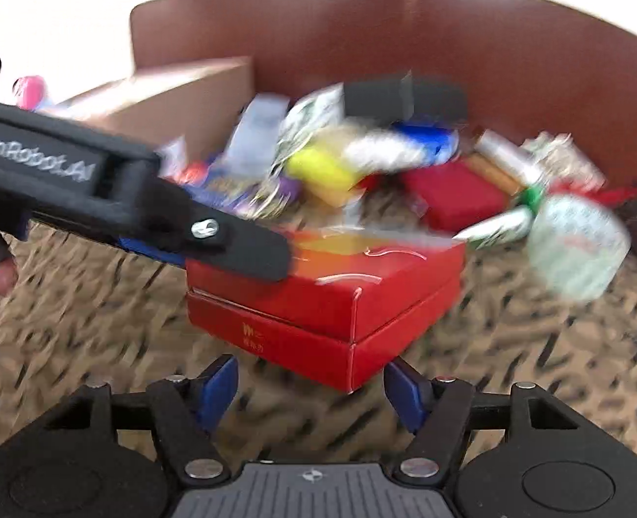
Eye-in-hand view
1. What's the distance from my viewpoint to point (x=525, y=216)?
~0.290 m.
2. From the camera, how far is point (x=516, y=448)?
~0.056 m.
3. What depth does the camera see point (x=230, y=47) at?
~0.450 m.
